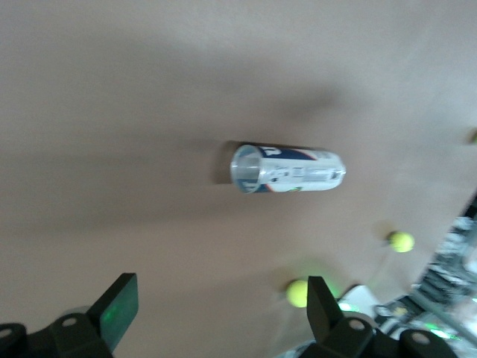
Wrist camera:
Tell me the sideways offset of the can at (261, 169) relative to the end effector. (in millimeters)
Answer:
Estimate: 39 millimeters to the right.
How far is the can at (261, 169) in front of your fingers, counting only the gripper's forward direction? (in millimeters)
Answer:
263 millimeters in the pointing direction.
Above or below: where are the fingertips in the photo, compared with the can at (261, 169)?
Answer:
The fingertips appear below the can at (261, 169) in the photo.
